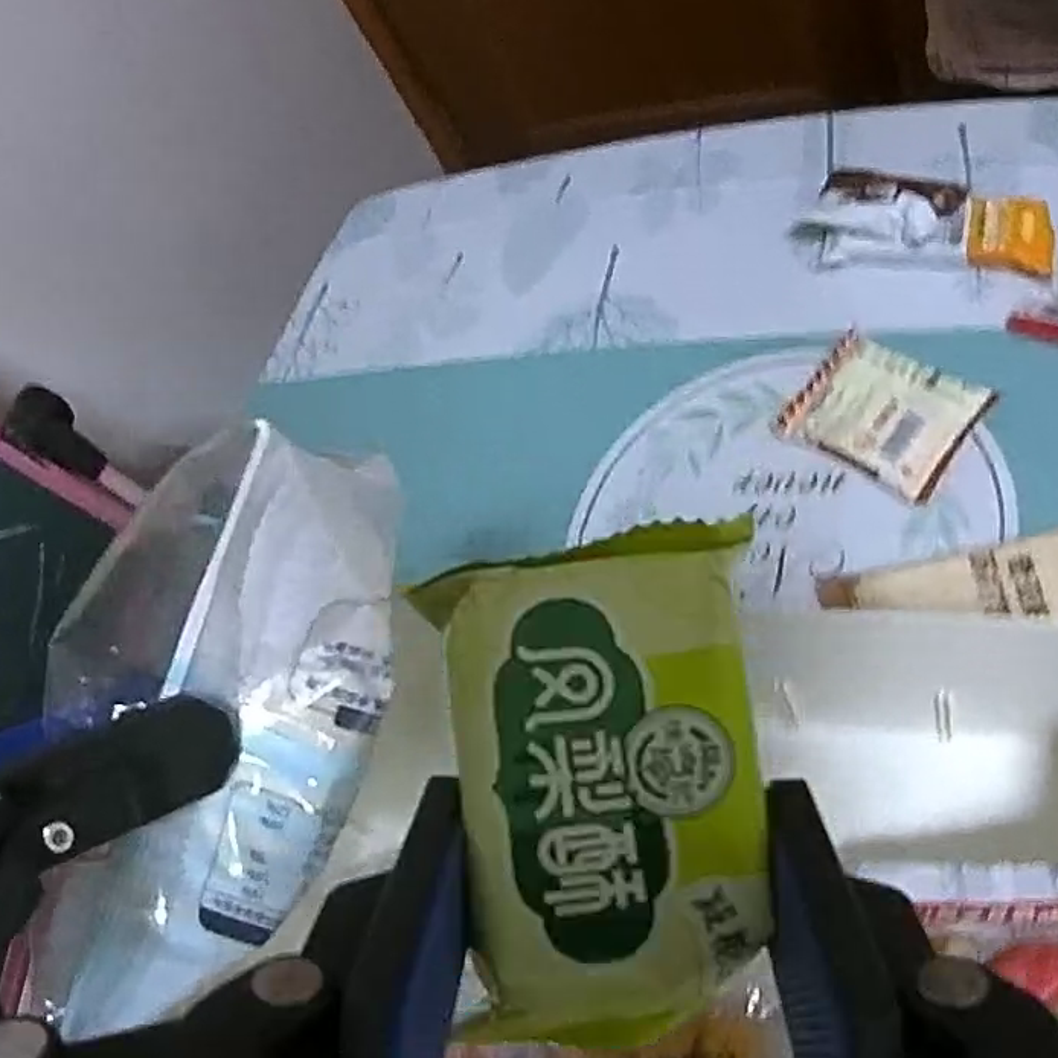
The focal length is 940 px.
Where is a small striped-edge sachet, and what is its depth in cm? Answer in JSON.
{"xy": [888, 413], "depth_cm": 39.9}
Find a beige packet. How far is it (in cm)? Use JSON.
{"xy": [1006, 580], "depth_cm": 33.9}
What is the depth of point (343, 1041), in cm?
7.4
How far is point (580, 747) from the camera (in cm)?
11.1
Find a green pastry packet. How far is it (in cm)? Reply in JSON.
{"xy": [602, 732], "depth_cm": 11.2}
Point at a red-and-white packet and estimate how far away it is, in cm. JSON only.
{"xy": [1023, 892], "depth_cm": 24.1}
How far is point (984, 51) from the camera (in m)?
0.828
